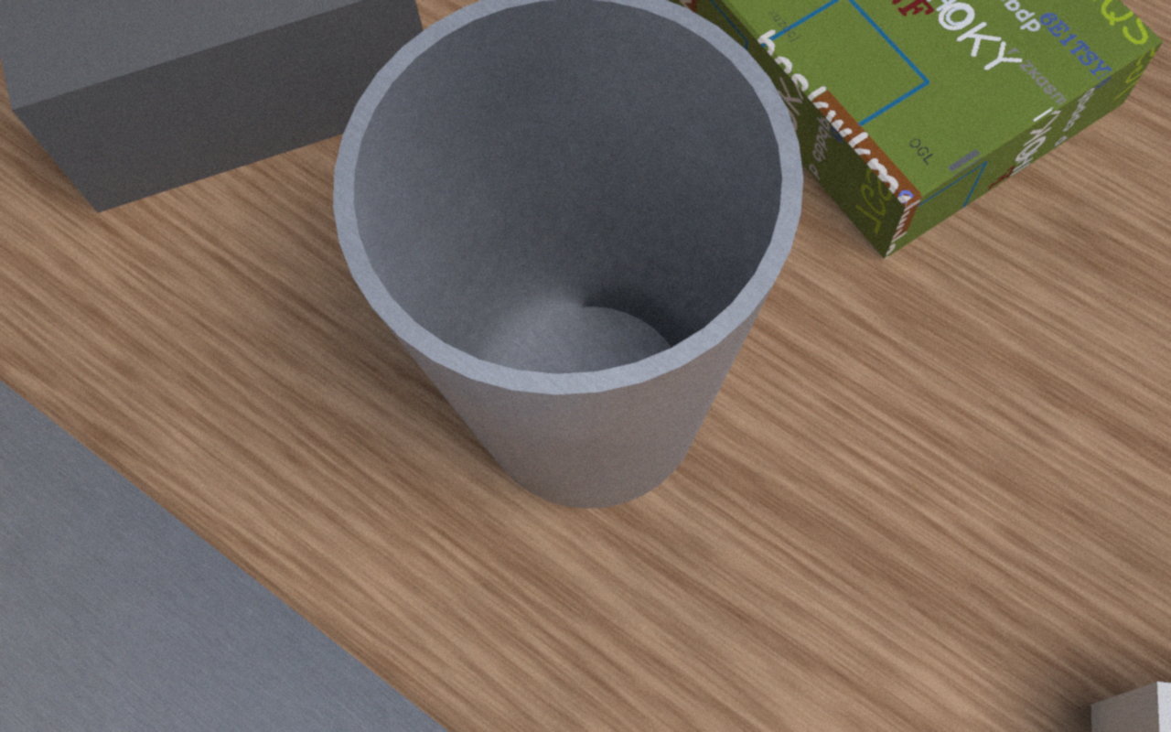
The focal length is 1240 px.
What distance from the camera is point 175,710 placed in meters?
1.005

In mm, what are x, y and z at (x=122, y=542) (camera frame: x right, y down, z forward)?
(-397, 151, 1059)

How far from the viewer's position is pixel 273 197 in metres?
0.291

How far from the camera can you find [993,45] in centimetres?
26.8

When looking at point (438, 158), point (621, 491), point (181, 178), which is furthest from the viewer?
point (181, 178)

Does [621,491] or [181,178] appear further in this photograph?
[181,178]

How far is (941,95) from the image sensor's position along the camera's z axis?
26.4cm

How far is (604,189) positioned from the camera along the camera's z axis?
0.767 ft

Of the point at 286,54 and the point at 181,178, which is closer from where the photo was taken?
the point at 286,54

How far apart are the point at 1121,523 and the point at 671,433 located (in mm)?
107

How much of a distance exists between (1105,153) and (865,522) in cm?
10.7

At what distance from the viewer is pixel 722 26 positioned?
0.284 metres

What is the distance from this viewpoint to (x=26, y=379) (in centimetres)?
27.6

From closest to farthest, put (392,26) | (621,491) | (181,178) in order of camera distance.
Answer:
1. (621,491)
2. (392,26)
3. (181,178)

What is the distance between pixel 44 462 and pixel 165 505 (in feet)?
2.992

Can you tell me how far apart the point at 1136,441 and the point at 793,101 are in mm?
103

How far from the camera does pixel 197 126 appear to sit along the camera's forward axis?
27.5 centimetres

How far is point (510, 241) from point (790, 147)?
77mm

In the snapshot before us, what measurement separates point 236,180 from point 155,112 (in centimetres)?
3.0

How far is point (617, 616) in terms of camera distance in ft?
0.824

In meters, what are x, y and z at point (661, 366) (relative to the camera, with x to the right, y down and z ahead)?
(0.010, 0.000, 0.168)

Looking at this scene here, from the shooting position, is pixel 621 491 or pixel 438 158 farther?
pixel 621 491

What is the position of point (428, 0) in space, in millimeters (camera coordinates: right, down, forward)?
(-39, -92, 310)
